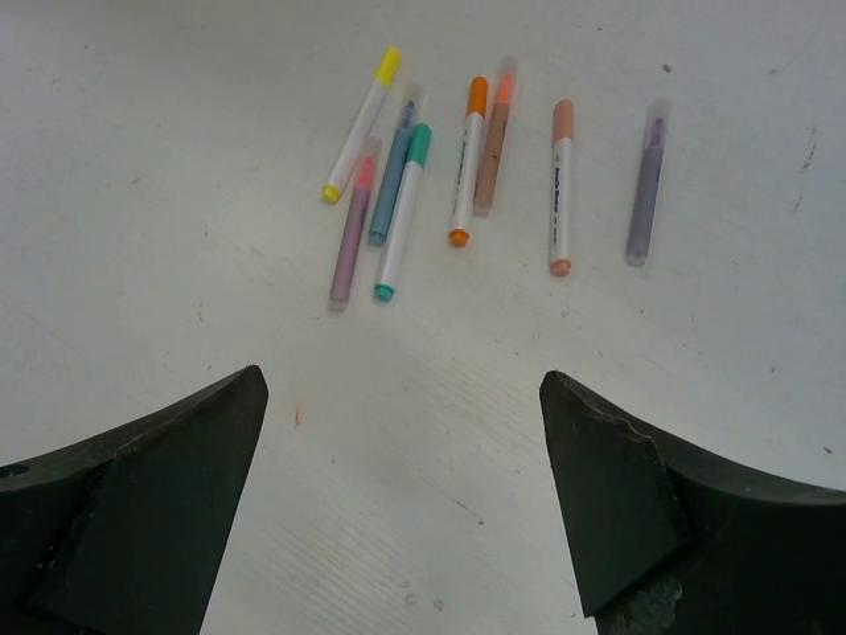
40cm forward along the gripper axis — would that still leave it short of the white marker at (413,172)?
nope
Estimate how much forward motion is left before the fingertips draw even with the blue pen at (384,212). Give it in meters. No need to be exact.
Approximately 0.18m.
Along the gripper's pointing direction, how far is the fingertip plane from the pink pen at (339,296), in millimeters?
That'd be 131mm.
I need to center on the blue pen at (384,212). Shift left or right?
Going by the photo, left.
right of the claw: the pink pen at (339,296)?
nope
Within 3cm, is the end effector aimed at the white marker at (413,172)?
nope
